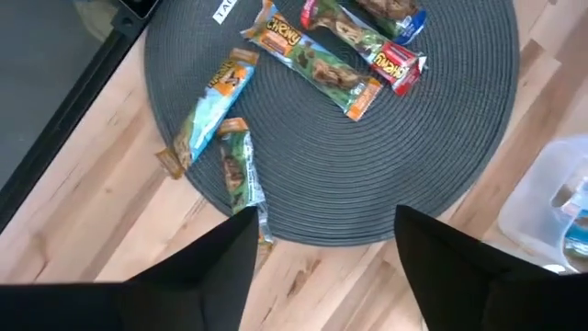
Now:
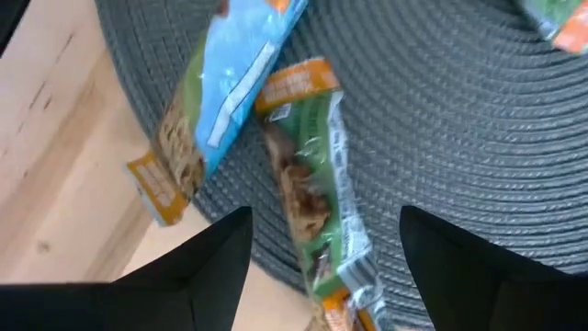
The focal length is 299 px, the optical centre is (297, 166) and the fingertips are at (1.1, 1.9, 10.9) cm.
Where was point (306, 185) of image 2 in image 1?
[234, 167]
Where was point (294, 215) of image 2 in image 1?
[228, 179]
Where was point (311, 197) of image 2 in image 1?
[236, 173]
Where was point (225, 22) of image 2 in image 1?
[204, 100]
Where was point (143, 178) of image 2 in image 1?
[163, 160]
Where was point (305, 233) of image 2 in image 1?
[232, 187]
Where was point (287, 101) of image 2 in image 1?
[229, 132]
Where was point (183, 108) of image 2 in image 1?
[185, 133]
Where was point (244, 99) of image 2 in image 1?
[211, 130]
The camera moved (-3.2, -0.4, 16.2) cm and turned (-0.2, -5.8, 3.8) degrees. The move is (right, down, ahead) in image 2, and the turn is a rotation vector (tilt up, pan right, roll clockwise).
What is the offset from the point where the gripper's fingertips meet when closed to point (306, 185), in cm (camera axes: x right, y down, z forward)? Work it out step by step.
In image 1: (234, 167)
Lens distortion: small
With the camera's turn undone = (234, 167) rotated by (0.2, 5.8, -3.8) degrees = (265, 169)
Disparity in x = 265 - 306 = -41 px
Pixels from centre = 265 - 297 = -32 px
Depth = (focal length × move right - pixels from centre × move ahead) / disparity = (299 × (-3.2) - (-32) × 16.2) / (-41) = (-956.8 - (-518.4)) / (-41) = -438.4 / (-41) = 10.7 cm
Right of the camera = (x - centre x) × depth / focal length = (306 - 297) × 10.7 / 299 = 0.3 cm
Down from the camera = (y - centre y) × depth / focal length = (185 - 166) × 10.7 / 299 = 0.7 cm
Offset = (right, down, depth) - fingertips = (0.3, 0.7, 10.7) - (1.1, 1.9, 10.9) = (-0.8, -1.2, -0.2) cm
Between the fingers? maybe
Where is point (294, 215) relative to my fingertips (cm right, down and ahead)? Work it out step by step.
In image 1: (228, 179)
Lens distortion: small
With the camera's turn undone = (228, 179) rotated by (0.2, 5.8, -3.8) degrees = (260, 181)
Disparity in x = 260 - 294 = -34 px
Pixels from centre = 260 - 297 = -37 px
Depth = (focal length × move right - pixels from centre × move ahead) / disparity = (299 × (-3.2) - (-37) × 16.2) / (-34) = (-956.8 - (-599.4)) / (-34) = -357.4 / (-34) = 10.5 cm
Right of the camera = (x - centre x) × depth / focal length = (294 - 297) × 10.5 / 299 = -0.1 cm
Down from the camera = (y - centre y) × depth / focal length = (215 - 166) × 10.5 / 299 = 1.7 cm
Offset = (right, down, depth) - fingertips = (-0.1, 1.7, 10.5) - (1.1, 1.9, 10.9) = (-1.2, -0.2, -0.4) cm
Between the fingers? yes
